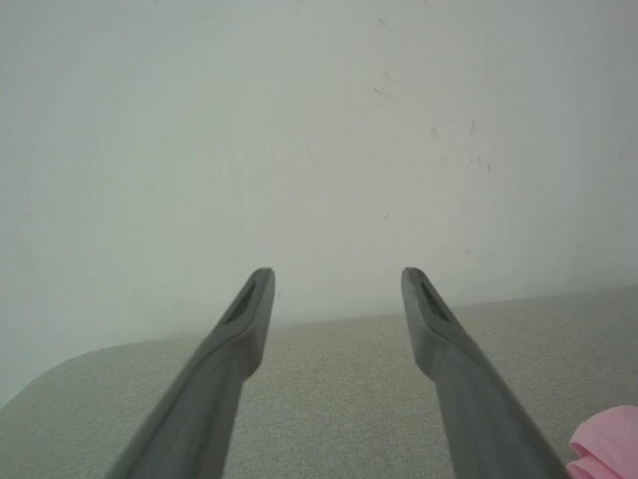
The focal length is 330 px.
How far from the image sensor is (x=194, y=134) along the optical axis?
526 millimetres

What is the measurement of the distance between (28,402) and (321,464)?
0.364 metres

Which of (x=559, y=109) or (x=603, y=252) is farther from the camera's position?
(x=603, y=252)

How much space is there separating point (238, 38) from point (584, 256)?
2.418 feet

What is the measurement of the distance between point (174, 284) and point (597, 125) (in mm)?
797

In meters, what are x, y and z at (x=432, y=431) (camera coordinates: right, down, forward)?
(0.094, 0.161, 0.269)

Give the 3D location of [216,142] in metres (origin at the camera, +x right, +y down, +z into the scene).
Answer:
(-0.161, -0.153, 0.530)

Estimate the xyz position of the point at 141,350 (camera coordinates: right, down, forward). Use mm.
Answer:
(-245, 154, 477)

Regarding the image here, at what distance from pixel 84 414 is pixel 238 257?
0.298 meters

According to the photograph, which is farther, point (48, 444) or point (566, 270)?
point (566, 270)

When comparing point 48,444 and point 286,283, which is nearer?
point 48,444

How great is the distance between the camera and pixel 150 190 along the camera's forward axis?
552mm

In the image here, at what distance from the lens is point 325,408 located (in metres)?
0.311

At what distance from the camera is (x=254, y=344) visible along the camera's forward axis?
0.086 metres

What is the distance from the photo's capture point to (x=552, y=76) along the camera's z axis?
0.496 meters

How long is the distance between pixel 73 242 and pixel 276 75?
1.430ft

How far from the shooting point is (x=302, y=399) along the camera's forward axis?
0.328m

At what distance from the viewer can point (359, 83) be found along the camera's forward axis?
50.3 cm

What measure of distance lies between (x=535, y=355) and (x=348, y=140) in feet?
1.291

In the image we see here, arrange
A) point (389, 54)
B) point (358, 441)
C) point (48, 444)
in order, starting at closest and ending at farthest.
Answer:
point (358, 441) → point (48, 444) → point (389, 54)

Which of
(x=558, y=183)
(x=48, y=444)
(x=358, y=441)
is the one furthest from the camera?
(x=558, y=183)

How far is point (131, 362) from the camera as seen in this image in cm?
44.7

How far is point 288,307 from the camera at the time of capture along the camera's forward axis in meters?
0.628
